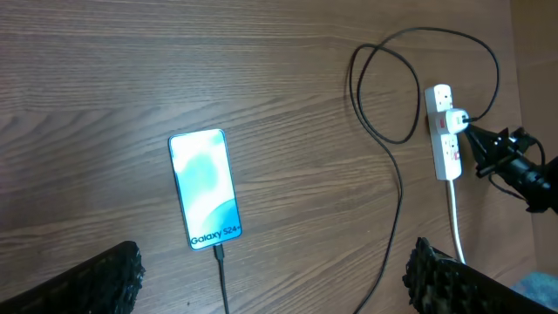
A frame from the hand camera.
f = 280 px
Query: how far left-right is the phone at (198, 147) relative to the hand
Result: Left 11.2 centimetres.
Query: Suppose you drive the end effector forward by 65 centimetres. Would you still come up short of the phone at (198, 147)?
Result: No.
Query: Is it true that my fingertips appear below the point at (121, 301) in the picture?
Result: No.
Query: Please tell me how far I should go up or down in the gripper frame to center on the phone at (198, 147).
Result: Down 8.7 centimetres.
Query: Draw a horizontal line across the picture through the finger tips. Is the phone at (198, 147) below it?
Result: No.
